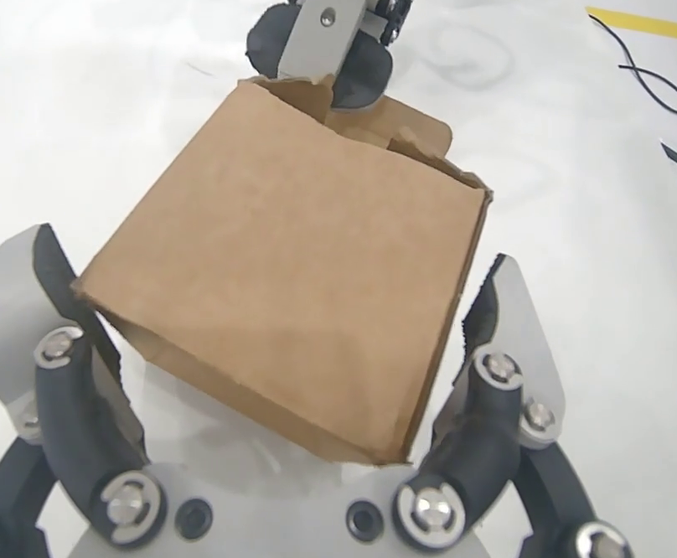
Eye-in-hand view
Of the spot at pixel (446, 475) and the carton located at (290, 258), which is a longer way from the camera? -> The carton located at (290, 258)
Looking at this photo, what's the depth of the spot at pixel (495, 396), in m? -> About 0.086 metres
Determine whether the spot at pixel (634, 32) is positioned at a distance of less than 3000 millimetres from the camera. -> Yes
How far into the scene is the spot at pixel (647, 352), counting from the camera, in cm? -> About 20.8 centimetres
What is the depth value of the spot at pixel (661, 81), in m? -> About 1.295 metres
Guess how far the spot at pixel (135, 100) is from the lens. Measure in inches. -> About 8.0 inches
